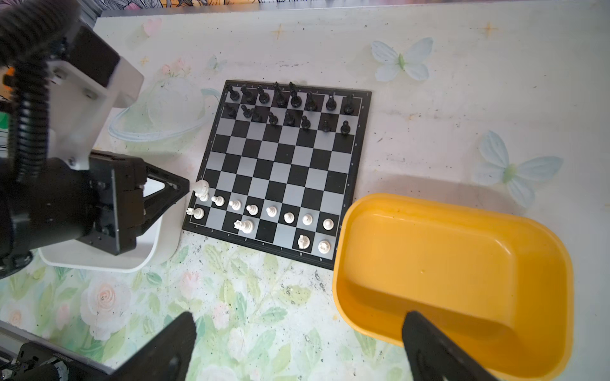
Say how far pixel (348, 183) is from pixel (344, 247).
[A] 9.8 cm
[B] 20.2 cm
[A] 9.8 cm
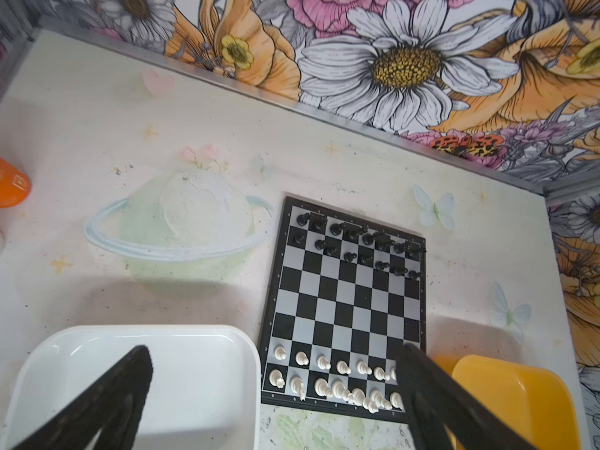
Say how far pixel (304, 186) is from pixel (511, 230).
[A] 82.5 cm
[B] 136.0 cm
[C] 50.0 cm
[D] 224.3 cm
[C] 50.0 cm
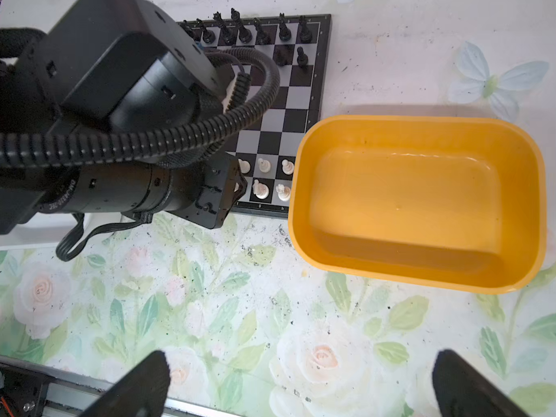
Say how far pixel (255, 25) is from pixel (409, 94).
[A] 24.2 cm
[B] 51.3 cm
[A] 24.2 cm
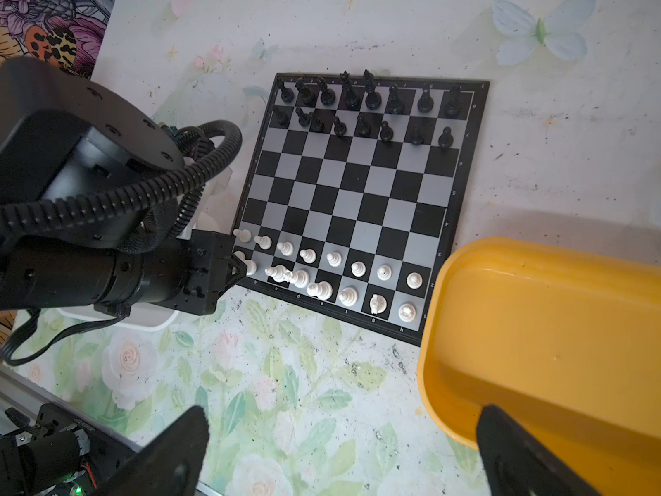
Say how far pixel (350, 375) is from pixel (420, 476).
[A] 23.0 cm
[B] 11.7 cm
[B] 11.7 cm
